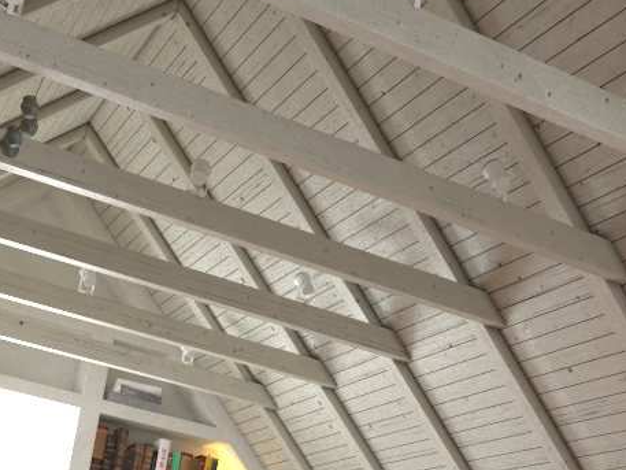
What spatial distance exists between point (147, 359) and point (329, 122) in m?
1.62

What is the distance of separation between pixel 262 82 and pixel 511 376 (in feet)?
4.25

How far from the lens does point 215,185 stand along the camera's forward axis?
15.9ft

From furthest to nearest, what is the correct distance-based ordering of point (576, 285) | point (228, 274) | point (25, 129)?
point (228, 274) → point (576, 285) → point (25, 129)

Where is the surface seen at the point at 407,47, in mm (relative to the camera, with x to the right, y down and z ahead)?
(181, -346, 2418)

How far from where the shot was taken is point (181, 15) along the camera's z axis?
4368 mm

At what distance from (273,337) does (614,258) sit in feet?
6.81

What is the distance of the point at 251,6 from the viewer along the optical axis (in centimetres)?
409

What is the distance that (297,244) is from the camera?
3.58 meters

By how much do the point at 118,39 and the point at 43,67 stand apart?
5.05 ft

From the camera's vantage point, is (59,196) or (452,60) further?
(59,196)

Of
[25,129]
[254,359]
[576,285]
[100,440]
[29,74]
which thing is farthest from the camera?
[100,440]

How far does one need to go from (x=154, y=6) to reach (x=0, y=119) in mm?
714

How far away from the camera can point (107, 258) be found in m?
3.96

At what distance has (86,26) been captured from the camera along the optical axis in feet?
13.4

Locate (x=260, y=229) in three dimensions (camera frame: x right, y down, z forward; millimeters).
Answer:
(-148, -12, 3540)

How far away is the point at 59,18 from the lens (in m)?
3.83

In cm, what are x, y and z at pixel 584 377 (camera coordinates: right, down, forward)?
(82, 42, 364)

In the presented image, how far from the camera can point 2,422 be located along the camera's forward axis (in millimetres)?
5674

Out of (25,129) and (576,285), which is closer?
(25,129)

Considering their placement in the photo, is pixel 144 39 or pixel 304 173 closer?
pixel 304 173

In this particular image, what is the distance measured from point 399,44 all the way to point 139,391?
3.57m

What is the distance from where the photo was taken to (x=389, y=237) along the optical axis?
4097 mm
